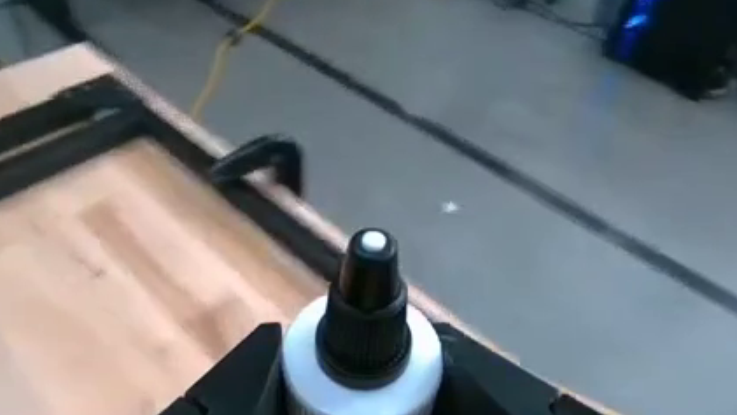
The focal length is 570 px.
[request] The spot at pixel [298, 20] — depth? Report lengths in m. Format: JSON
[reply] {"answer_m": 2.552}
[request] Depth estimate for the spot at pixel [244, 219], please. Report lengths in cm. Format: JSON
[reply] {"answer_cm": 43.1}
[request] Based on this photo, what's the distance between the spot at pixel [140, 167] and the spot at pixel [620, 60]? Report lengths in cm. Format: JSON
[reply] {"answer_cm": 251.8}
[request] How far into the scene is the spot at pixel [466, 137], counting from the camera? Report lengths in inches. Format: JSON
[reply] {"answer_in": 79.8}
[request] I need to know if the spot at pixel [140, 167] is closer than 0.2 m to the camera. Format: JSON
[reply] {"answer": false}
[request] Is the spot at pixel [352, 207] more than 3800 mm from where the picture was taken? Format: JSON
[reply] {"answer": false}
